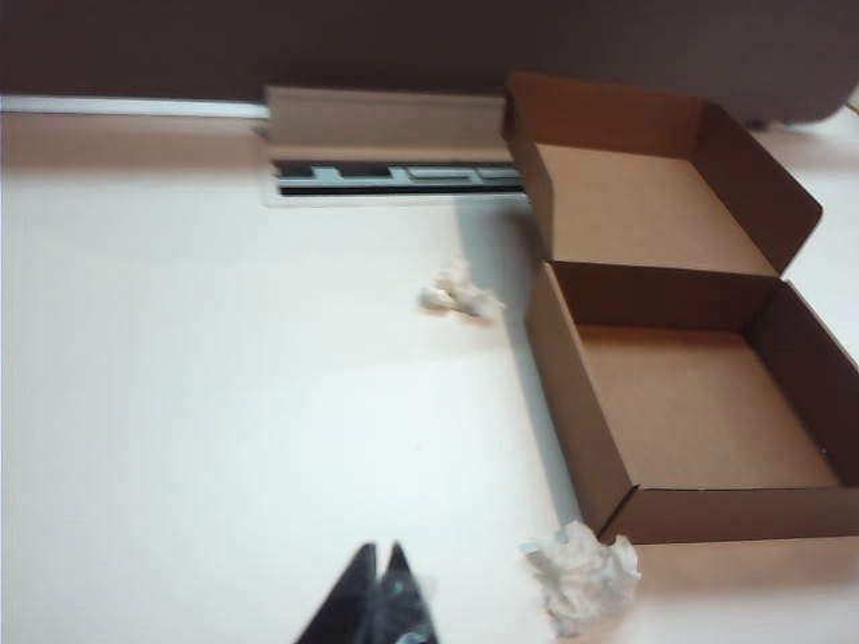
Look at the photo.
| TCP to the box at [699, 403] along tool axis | 30.2 cm. |
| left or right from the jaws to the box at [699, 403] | Right. |
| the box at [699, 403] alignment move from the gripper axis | Right 19.7 cm / down 19.0 cm. |
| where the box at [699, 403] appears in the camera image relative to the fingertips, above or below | Above. |
